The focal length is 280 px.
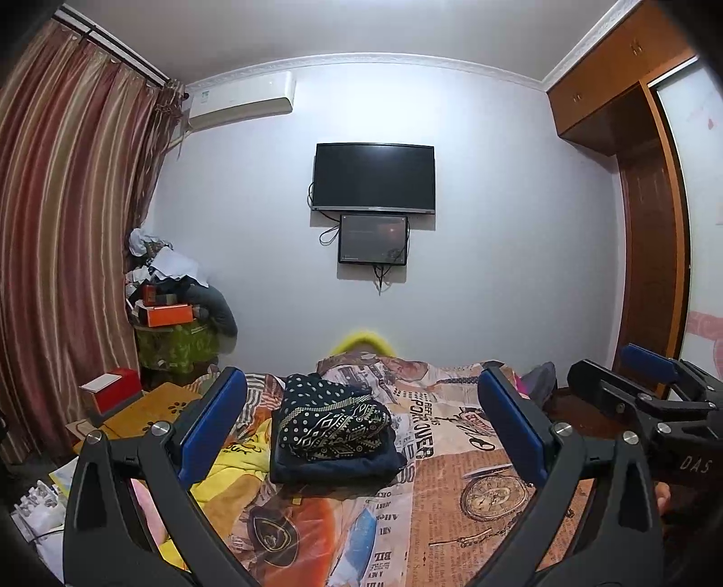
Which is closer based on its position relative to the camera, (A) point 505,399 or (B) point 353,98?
(A) point 505,399

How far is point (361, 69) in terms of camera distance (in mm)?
1516

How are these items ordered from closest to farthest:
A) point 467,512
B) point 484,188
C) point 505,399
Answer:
point 505,399
point 467,512
point 484,188

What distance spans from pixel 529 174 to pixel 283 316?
191.3 centimetres

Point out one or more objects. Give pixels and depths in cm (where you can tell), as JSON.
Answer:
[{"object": "smaller screen", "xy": [373, 238], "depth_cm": 155.3}, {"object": "striped curtain", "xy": [68, 217]}, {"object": "air conditioner", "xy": [242, 102], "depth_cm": 144.6}, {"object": "yellow garment", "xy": [231, 470], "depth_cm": 42.3}, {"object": "newspaper-print bedspread", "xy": [475, 474], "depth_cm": 42.2}, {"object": "red box", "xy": [115, 389]}]

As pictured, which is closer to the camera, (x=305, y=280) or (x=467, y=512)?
(x=467, y=512)

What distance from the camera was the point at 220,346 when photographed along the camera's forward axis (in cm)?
173.2

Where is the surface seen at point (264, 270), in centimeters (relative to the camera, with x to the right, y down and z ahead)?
(-62.2, -13.1, 166.9)

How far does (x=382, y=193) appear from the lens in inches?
60.42

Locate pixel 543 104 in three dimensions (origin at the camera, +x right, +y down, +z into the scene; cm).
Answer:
(143.3, -148.4, 147.2)

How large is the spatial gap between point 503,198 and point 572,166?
2.569ft

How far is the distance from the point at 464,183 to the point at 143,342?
2199 millimetres

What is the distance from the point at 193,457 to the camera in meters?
0.071

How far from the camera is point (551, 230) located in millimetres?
1573

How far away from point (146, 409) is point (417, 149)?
1.822 m

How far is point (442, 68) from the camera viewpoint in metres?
1.489

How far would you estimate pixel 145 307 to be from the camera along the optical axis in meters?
1.205

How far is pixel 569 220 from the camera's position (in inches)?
61.30
